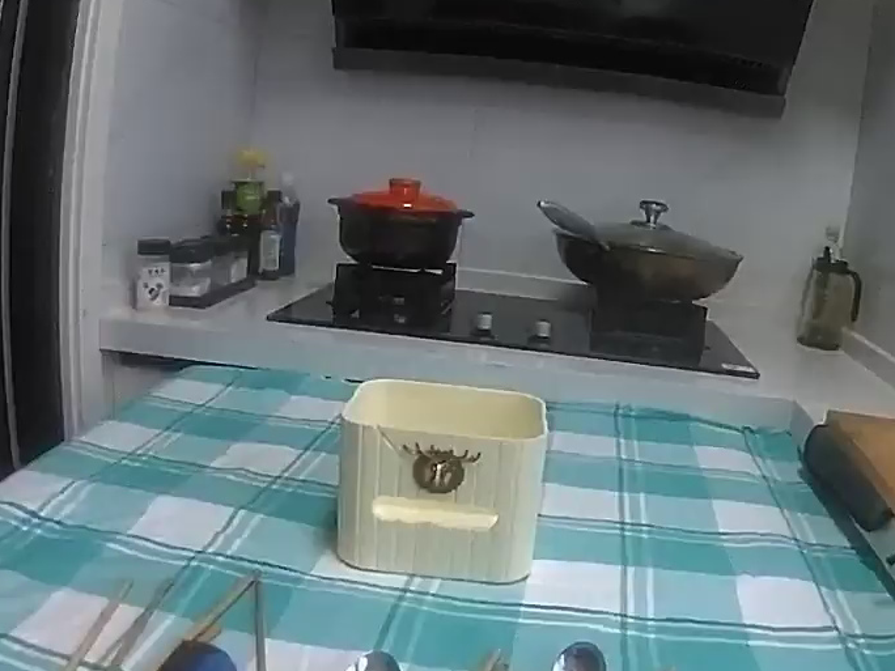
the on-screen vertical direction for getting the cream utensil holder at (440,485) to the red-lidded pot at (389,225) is up
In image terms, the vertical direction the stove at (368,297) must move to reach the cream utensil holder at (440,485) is down.
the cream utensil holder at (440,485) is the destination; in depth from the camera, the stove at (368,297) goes closer
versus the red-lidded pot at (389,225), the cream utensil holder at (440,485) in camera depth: closer
